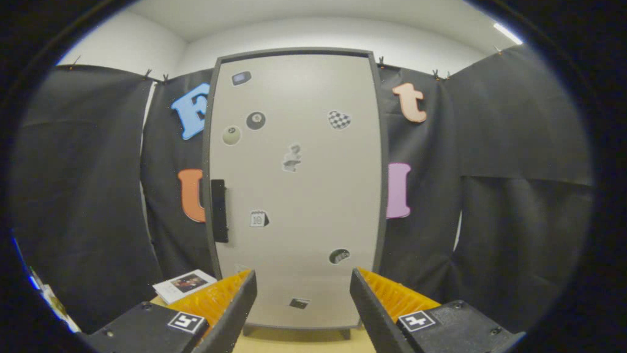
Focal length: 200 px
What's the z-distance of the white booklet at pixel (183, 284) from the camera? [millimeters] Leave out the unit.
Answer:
550
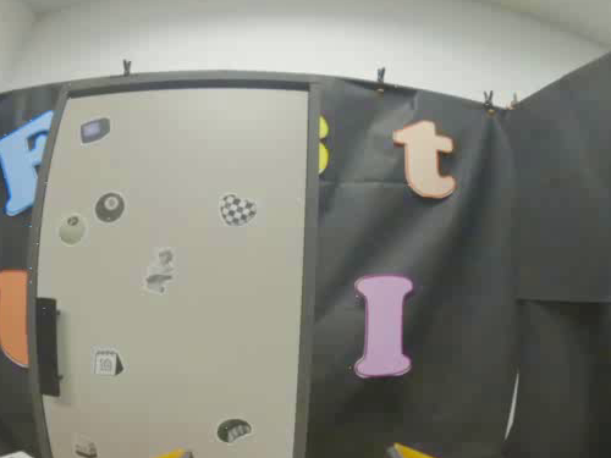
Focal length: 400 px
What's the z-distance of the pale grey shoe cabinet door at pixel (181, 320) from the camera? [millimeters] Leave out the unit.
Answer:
471
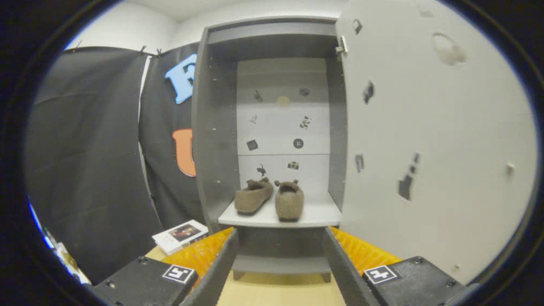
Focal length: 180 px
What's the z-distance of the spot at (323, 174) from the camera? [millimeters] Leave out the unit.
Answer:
667
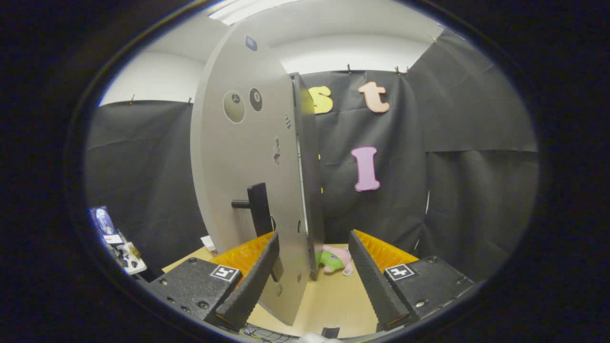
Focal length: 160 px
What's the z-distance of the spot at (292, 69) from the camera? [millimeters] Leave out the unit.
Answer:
1023
